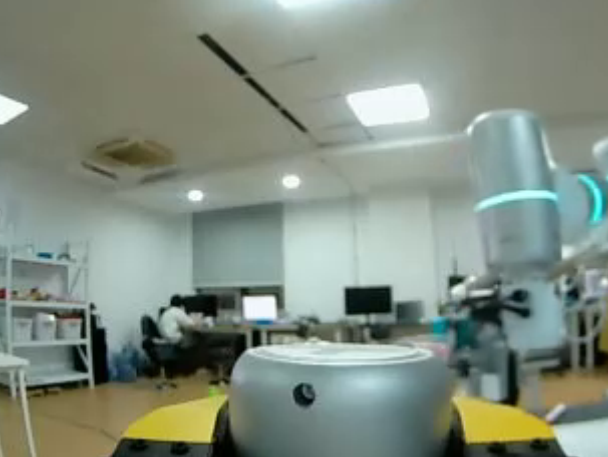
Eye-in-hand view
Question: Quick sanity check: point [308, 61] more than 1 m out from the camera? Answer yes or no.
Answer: yes

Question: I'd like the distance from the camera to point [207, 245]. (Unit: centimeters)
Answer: It's roughly 583.3 cm from the lens.

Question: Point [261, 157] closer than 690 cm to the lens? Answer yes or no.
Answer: yes

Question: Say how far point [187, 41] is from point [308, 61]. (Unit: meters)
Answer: My estimate is 0.846 m.

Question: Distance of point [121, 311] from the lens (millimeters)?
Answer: Point [121, 311] sits about 5181 mm away.

